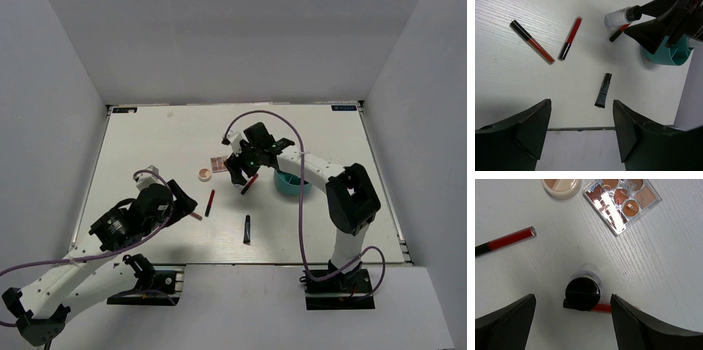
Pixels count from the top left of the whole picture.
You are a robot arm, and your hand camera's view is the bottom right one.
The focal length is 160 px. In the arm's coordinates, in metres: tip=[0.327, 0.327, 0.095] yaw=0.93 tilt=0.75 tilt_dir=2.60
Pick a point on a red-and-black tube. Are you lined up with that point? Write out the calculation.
Red-and-black tube: pixel (603, 307)
Where the gripper would land if lowered straight down: (572, 298)
Error right in the picture ≈ 0.032 m
Error up in the picture ≈ -0.030 m
Picture right, in the arm's axes = (cos(yaw), sin(yaw)) = (cos(0.93), sin(0.93)) = (0.598, 0.802)
Picture up, in the arm's axes = (-sin(yaw), cos(yaw)) = (-0.802, 0.598)
Move = error right × picture right + error up × picture up = 0.032 × (0.598, 0.802) + (-0.030) × (-0.802, 0.598) = (0.043, 0.008) m
Target = tip + move = (0.327, 0.327) + (0.043, 0.008) = (0.370, 0.335) m
Length of the move = √(0.043² + 0.008²) = 0.044 m
Lined up (within 0.02 m)? 0.044 ≥ 0.02, so no
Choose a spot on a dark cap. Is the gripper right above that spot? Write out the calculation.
Dark cap: pixel (583, 290)
Where the gripper would land if lowered straight down: (572, 298)
Error right in the picture ≈ 0.012 m
Error up in the picture ≈ 0.011 m
Picture right, in the arm's axes = (cos(yaw), sin(yaw)) = (cos(0.93), sin(0.93)) = (0.598, 0.802)
Picture up, in the arm's axes = (-sin(yaw), cos(yaw)) = (-0.802, 0.598)
Move = error right × picture right + error up × picture up = 0.012 × (0.598, 0.802) + 0.011 × (-0.802, 0.598) = (-0.002, 0.016) m
Target = tip + move = (0.327, 0.327) + (-0.002, 0.016) = (0.325, 0.343) m
Length of the move = √((-0.002)² + 0.016²) = 0.016 m
Lined up (within 0.02 m)? 0.016 < 0.02, so yes
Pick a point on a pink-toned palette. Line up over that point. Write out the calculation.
Pink-toned palette: pixel (622, 201)
Where the gripper would land if lowered straight down: (572, 298)
Error right in the picture ≈ 0.052 m
Error up in the picture ≈ 0.105 m
Picture right, in the arm's axes = (cos(yaw), sin(yaw)) = (cos(0.93), sin(0.93)) = (0.598, 0.802)
Picture up, in the arm's axes = (-sin(yaw), cos(yaw)) = (-0.802, 0.598)
Move = error right × picture right + error up × picture up = 0.052 × (0.598, 0.802) + 0.105 × (-0.802, 0.598) = (-0.053, 0.104) m
Target = tip + move = (0.327, 0.327) + (-0.053, 0.104) = (0.274, 0.431) m
Length of the move = √((-0.053)² + 0.104²) = 0.117 m
Lined up before the move (within 0.02 m)? 0.117 ≥ 0.02, so no
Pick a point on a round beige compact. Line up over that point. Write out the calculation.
Round beige compact: pixel (562, 185)
Where the gripper would land if lowered straight down: (572, 298)
Error right in the picture ≈ -0.020 m
Error up in the picture ≈ 0.122 m
Picture right, in the arm's axes = (cos(yaw), sin(yaw)) = (cos(0.93), sin(0.93)) = (0.598, 0.802)
Picture up, in the arm's axes = (-sin(yaw), cos(yaw)) = (-0.802, 0.598)
Move = error right × picture right + error up × picture up = -0.020 × (0.598, 0.802) + 0.122 × (-0.802, 0.598) = (-0.110, 0.057) m
Target = tip + move = (0.327, 0.327) + (-0.110, 0.057) = (0.217, 0.384) m
Length of the move = √((-0.110)² + 0.057²) = 0.124 m
Lined up before the move (within 0.02 m)? 0.124 ≥ 0.02, so no
